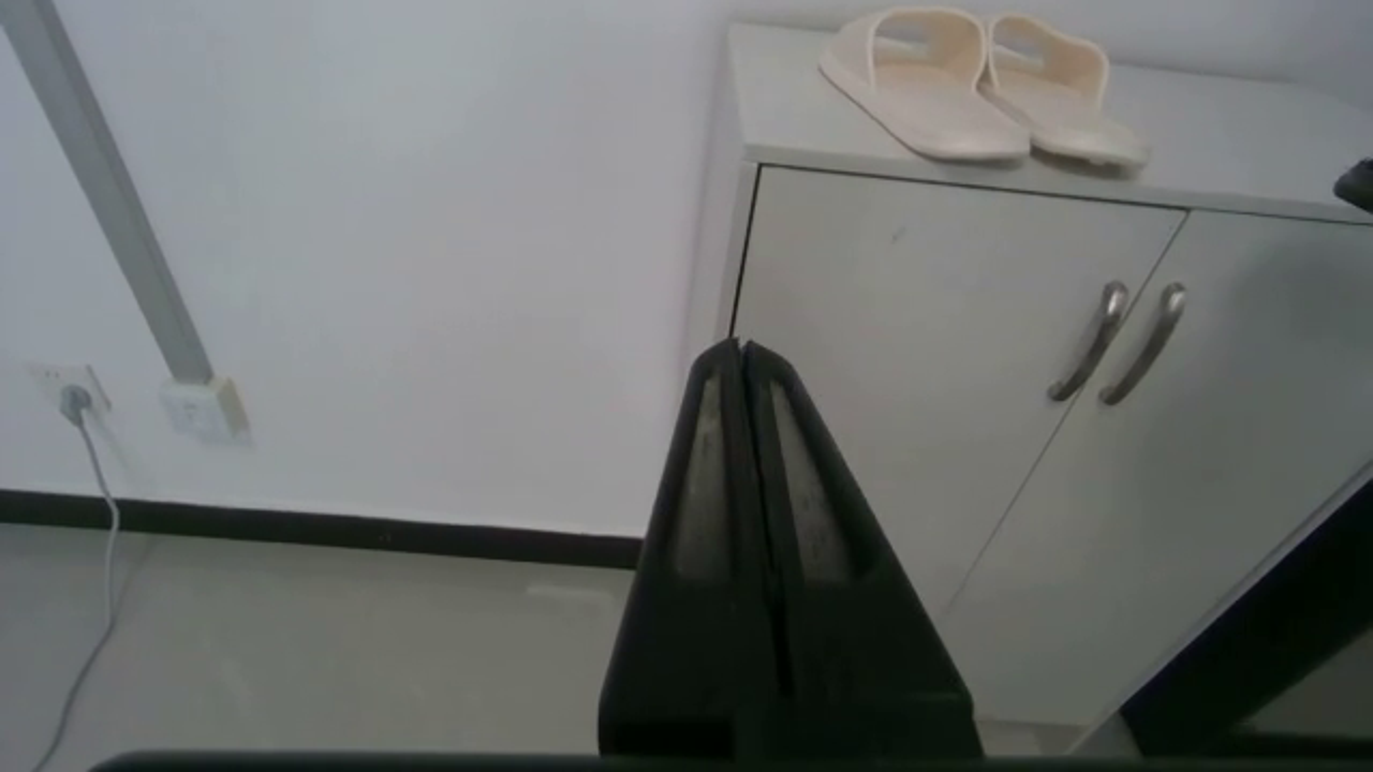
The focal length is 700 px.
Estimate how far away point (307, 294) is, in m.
0.69
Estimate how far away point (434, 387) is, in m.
0.77
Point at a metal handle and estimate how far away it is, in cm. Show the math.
Location: (1108, 318)
Endpoints: (1061, 400), (1123, 287)
Size in pixels = sqrt((1123 - 1061)**2 + (400 - 287)**2) = 129 px
Real size ~ 7.7 cm
Distance = focal length * real size / size in pixels = 700 * 7.7 / 129 = 41.8 cm
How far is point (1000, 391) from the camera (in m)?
0.44
